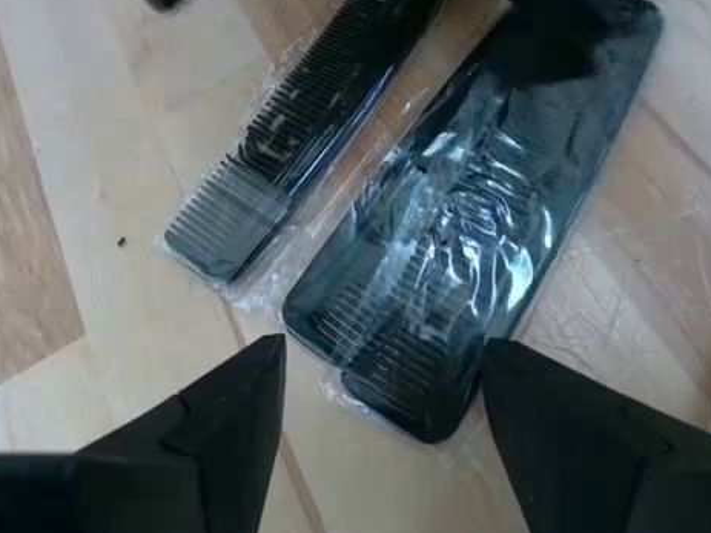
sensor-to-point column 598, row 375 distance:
112 mm
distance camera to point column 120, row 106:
164 mm
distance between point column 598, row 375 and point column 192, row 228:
111 mm
